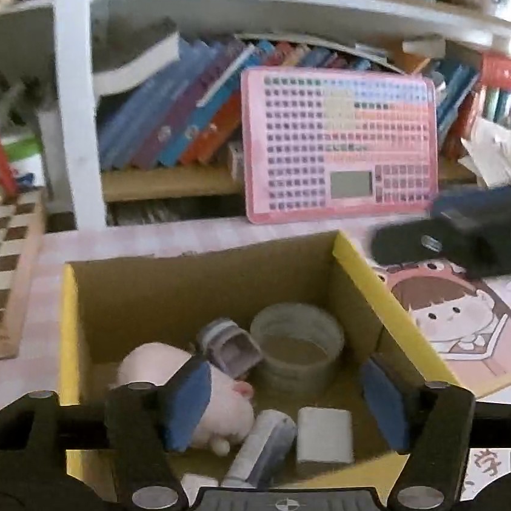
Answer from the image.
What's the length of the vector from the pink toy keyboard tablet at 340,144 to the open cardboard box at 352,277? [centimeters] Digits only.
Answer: 31.9
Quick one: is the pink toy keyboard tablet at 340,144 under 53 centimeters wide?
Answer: yes
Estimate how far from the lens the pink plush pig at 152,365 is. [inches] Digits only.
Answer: 12.0
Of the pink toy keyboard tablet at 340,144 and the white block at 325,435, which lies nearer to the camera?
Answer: white block
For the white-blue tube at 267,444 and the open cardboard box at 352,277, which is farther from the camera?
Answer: open cardboard box
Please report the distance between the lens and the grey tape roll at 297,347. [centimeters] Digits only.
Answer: 41.1
